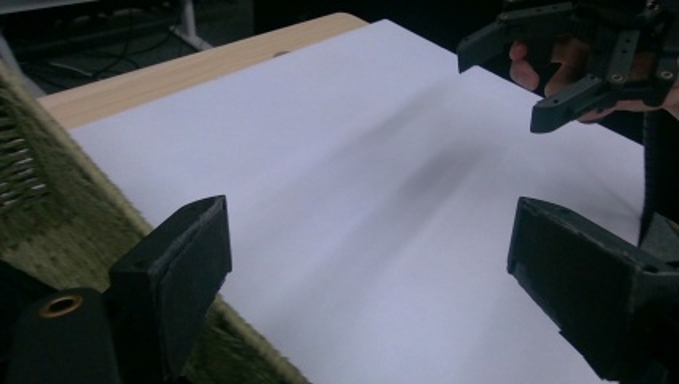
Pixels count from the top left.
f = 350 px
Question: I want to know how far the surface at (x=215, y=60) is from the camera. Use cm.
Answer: 50.0

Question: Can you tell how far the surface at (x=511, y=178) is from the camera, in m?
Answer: 0.409

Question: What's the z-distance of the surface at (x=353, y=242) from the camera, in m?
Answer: 0.307

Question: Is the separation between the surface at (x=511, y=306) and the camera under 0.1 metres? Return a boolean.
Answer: false

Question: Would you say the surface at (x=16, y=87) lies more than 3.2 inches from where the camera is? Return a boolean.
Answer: true

